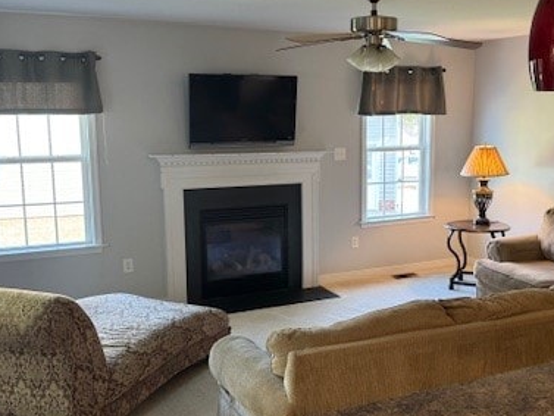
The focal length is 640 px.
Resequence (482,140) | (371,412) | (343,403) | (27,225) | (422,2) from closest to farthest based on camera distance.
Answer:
(371,412) < (343,403) < (422,2) < (27,225) < (482,140)

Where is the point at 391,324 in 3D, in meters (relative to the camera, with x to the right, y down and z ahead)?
(0.48, 0.48, 2.63)

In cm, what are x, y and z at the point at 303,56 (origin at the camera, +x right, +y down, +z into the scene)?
(25, -138, 584)

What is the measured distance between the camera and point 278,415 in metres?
2.50

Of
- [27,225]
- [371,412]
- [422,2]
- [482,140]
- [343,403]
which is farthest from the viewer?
[482,140]

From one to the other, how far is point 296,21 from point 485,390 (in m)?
4.06

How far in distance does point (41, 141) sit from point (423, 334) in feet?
12.3

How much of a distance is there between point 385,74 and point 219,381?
12.4 ft

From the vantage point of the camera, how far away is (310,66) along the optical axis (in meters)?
5.89

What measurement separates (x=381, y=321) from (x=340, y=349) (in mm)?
240

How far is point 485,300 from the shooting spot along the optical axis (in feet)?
9.37

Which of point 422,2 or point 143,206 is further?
point 143,206

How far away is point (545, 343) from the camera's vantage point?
110 inches

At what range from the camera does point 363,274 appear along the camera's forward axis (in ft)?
21.1

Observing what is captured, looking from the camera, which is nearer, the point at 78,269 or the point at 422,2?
the point at 422,2

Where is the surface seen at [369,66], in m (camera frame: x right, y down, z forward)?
(0.52, -0.78, 3.53)

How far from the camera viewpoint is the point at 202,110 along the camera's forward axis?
18.0 feet

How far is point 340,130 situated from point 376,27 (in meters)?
2.56

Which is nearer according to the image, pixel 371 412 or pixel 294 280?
pixel 371 412

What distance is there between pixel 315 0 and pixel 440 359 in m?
2.39

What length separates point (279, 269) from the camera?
6057 millimetres

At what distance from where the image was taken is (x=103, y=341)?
3.73 m

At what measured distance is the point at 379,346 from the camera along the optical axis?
2.54 m
